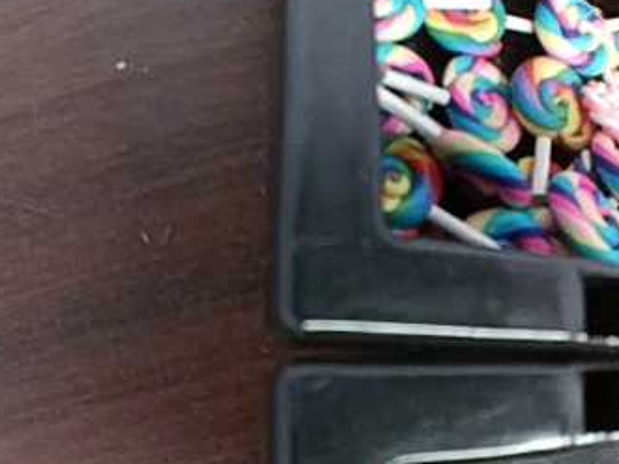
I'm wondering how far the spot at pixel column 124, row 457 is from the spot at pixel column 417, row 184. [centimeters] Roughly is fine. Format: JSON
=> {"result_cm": 11}
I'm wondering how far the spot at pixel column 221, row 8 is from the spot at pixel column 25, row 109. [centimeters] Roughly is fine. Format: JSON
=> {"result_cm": 7}
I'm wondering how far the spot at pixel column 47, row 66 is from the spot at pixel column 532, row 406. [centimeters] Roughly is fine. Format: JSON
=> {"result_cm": 18}
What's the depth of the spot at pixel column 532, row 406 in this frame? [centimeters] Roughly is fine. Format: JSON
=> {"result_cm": 6}
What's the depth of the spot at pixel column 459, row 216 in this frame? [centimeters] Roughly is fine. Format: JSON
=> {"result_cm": 14}
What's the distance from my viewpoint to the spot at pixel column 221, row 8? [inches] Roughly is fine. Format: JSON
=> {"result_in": 8}
